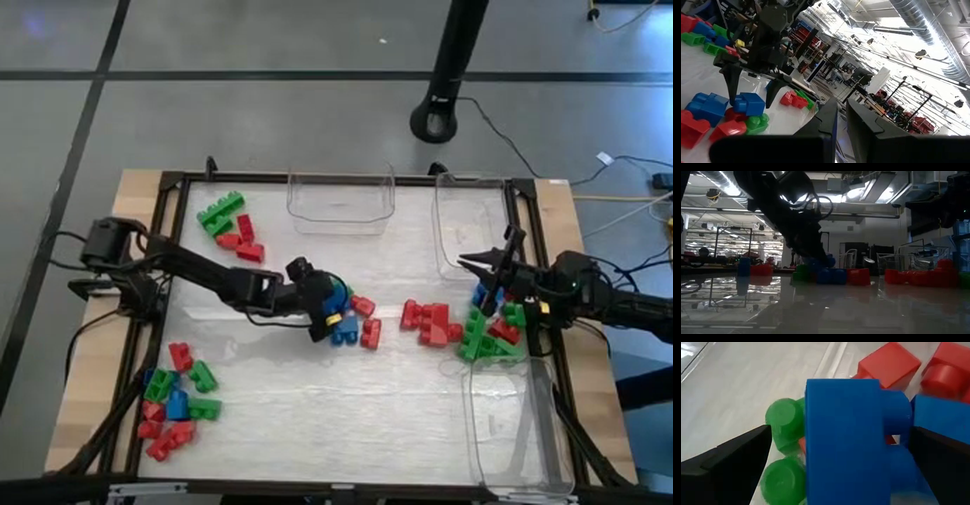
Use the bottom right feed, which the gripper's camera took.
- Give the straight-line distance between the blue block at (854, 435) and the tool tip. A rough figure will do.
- 2 cm
